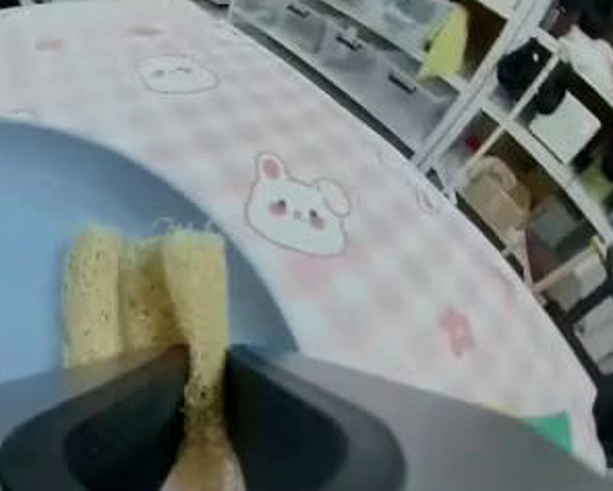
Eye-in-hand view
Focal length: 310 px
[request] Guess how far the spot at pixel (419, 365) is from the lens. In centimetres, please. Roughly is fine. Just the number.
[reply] 20
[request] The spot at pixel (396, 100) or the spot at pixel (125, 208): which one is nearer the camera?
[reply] spot at pixel (125, 208)
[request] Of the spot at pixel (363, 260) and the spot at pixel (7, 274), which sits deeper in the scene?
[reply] spot at pixel (363, 260)
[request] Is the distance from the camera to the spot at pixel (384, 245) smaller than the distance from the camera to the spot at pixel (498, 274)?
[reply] yes
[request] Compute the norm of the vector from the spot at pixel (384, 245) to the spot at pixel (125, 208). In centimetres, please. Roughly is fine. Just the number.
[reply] 18
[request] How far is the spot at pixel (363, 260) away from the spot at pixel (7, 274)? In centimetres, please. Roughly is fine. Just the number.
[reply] 21
